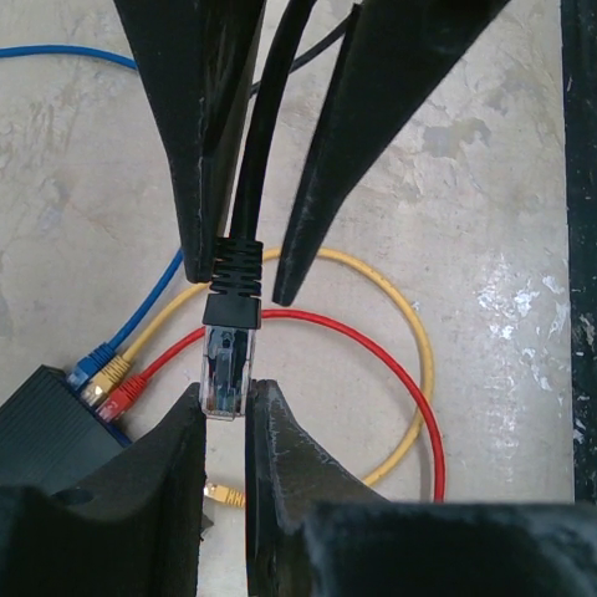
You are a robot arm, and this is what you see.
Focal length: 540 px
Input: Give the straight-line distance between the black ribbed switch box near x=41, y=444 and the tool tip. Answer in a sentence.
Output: The black ribbed switch box near x=41, y=444 sits 212 mm from the gripper's fingertips.
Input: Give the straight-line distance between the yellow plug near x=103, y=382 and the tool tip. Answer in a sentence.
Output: The yellow plug near x=103, y=382 sits 203 mm from the gripper's fingertips.
